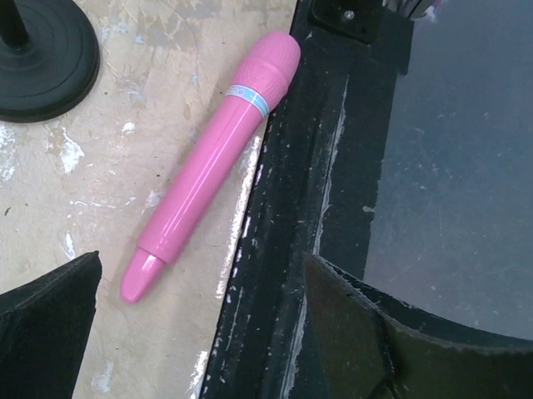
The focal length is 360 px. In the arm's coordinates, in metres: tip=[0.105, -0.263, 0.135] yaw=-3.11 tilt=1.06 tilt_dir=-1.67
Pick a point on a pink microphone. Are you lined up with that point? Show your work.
Pink microphone: pixel (261, 81)
Spot straight below the gripper: (172, 267)
Error right in the image ≈ 0.058 m
Error up in the image ≈ 0.136 m
Image right, in the arm's axes = (cos(yaw), sin(yaw)) = (cos(-3.11), sin(-3.11)) = (-1.000, -0.032)
Image up, in the arm's axes = (-sin(yaw), cos(yaw)) = (0.032, -1.000)
Move = error right × image right + error up × image up = 0.058 × (-1.000, -0.032) + 0.136 × (0.032, -1.000) = (-0.054, -0.138) m
New position = tip + move = (0.105, -0.263) + (-0.054, -0.138) = (0.051, -0.401) m
Length of the move = √((-0.054)² + (-0.138)²) = 0.148 m
Lined up (within 0.02 m)? 0.148 ≥ 0.02, so no
